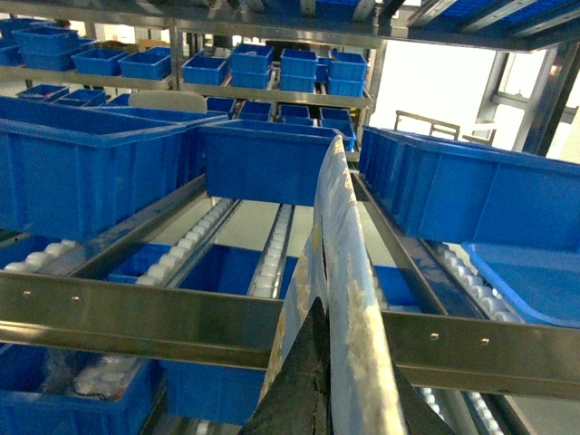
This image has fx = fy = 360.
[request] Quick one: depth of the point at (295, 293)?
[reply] approx. 147 mm
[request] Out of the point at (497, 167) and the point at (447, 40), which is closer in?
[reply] the point at (497, 167)
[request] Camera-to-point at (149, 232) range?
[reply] approx. 624 mm
